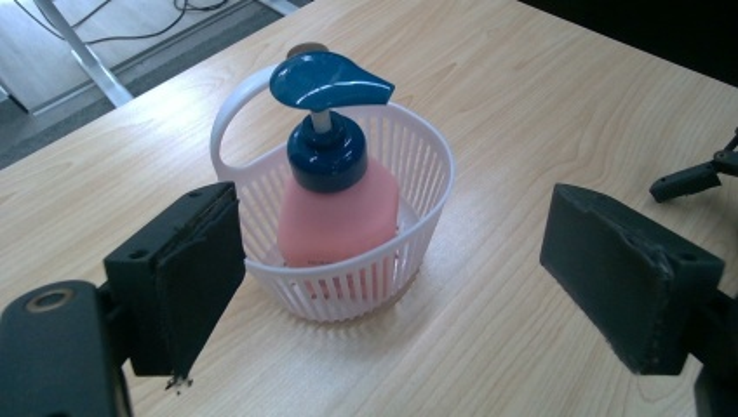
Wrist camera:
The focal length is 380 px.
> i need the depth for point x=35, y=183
34.3 cm
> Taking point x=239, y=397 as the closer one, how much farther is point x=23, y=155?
99.2 cm
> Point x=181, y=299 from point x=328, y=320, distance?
19.0 cm
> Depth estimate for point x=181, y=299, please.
7.2 cm
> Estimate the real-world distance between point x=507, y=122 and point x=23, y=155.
154.0 cm
